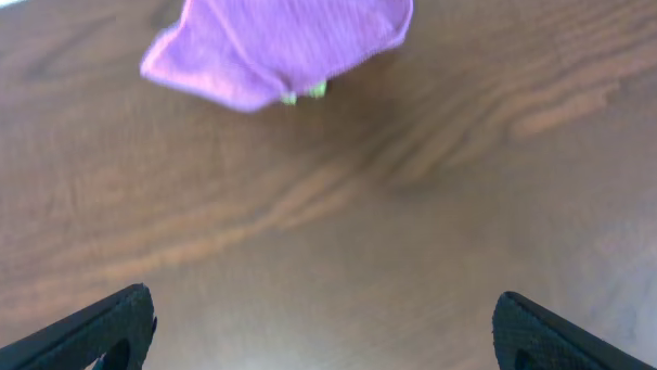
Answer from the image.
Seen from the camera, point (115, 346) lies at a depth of 7.9 centimetres.
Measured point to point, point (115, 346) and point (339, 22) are 28.3 centimetres apart.
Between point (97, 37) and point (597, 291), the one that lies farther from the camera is point (97, 37).
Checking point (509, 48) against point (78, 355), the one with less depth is point (78, 355).
